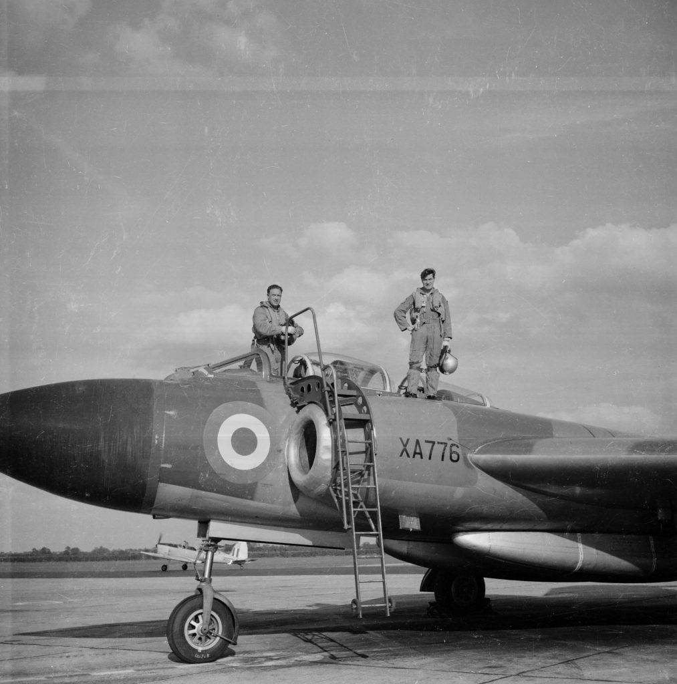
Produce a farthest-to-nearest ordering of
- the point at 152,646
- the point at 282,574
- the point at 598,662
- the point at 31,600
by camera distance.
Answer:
the point at 282,574
the point at 31,600
the point at 152,646
the point at 598,662

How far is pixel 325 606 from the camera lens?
1448 cm

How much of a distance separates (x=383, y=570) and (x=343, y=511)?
2.27 ft

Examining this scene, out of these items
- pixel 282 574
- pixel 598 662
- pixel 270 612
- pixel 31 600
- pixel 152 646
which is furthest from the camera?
pixel 282 574

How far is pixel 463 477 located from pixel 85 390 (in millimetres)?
4322

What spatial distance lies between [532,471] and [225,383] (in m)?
3.71

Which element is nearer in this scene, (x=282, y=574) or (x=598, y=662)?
(x=598, y=662)

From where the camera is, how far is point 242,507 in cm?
841

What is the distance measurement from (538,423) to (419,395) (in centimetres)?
186

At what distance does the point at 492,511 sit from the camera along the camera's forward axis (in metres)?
9.49

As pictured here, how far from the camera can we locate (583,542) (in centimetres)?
1006

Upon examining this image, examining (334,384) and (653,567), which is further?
(653,567)

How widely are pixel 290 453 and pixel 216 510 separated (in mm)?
977

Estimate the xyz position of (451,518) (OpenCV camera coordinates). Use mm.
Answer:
(1333, 2086, 9344)

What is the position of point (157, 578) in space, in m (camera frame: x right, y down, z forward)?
(-6.02, 7.88, 26.33)

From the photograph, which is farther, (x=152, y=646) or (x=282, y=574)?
(x=282, y=574)

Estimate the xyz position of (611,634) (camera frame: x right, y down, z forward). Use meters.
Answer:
(3.41, 3.66, 9.89)

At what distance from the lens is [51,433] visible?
298 inches

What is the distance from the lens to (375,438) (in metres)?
8.55

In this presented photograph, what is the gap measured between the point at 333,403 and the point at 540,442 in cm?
281

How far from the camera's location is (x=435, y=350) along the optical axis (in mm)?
10211

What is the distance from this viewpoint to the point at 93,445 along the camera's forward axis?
25.0 ft

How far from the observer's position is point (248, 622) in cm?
1165
